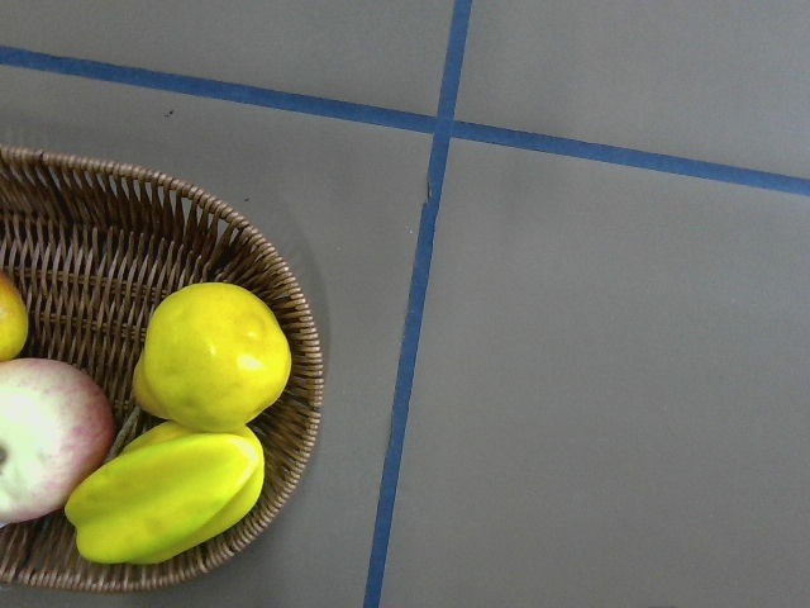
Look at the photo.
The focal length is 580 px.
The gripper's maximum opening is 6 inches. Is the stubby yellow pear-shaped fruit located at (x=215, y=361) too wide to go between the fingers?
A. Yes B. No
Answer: B.
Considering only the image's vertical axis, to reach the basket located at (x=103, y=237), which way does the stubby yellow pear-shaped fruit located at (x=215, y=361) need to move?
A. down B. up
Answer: B.
